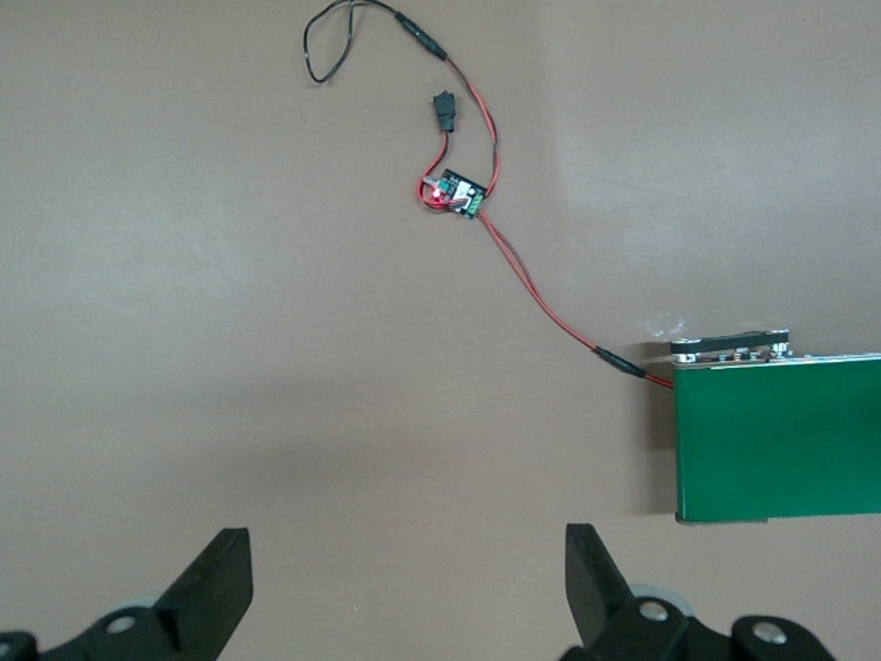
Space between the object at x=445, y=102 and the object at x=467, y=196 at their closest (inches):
1.5
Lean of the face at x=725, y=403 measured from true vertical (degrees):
88
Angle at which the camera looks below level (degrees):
83
